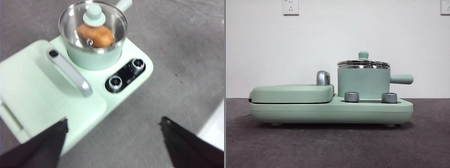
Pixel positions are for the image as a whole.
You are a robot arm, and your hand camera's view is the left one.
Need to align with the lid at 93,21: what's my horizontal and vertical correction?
1.9 inches to the left and 3.0 inches up.

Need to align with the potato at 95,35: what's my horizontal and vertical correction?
1.8 inches to the left and 1.8 inches up.

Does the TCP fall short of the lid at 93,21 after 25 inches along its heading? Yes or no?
No.

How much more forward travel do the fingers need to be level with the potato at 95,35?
11.3 inches.

